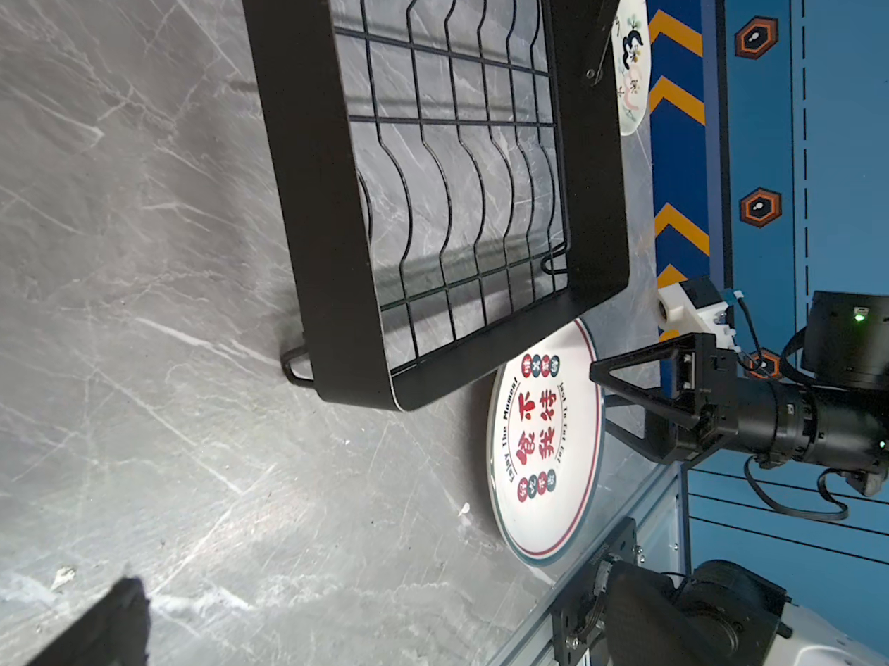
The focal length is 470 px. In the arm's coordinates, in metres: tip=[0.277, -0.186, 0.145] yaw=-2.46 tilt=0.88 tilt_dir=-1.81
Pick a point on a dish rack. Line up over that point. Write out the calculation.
Dish rack: at (429, 33)
Going straight down, the gripper lands at: (143, 477)
Offset right in the picture ≈ 0.167 m
Offset up in the picture ≈ 0.234 m
Picture right, in the arm's axes = (cos(yaw), sin(yaw)) = (cos(-2.46), sin(-2.46)) = (-0.777, -0.630)
Picture up, in the arm's axes = (-sin(yaw), cos(yaw)) = (0.630, -0.777)
Move = offset right × picture right + offset up × picture up = 0.167 × (-0.777, -0.630) + 0.234 × (0.630, -0.777) = (0.018, -0.287) m
Goal = tip + move = (0.277, -0.186) + (0.018, -0.287) = (0.295, -0.473) m
Length of the move = √(0.018² + (-0.287)²) = 0.288 m
Lined up before the move (within 0.02 m)? 0.288 ≥ 0.02, so no
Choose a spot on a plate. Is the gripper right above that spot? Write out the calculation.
Plate: at (546, 397)
Going straight down, the gripper lands at: (143, 477)
Offset right in the picture ≈ 0.339 m
Offset up in the picture ≈ 0.004 m
Picture right, in the arm's axes = (cos(yaw), sin(yaw)) = (cos(-2.46), sin(-2.46)) = (-0.777, -0.630)
Picture up, in the arm's axes = (-sin(yaw), cos(yaw)) = (0.630, -0.777)
Move = offset right × picture right + offset up × picture up = 0.339 × (-0.777, -0.630) + 0.004 × (0.630, -0.777) = (-0.261, -0.217) m
Goal = tip + move = (0.277, -0.186) + (-0.261, -0.217) = (0.016, -0.403) m
Length of the move = √((-0.261)² + (-0.217)²) = 0.339 m
Lined up (within 0.02 m)? 0.339 ≥ 0.02, so no
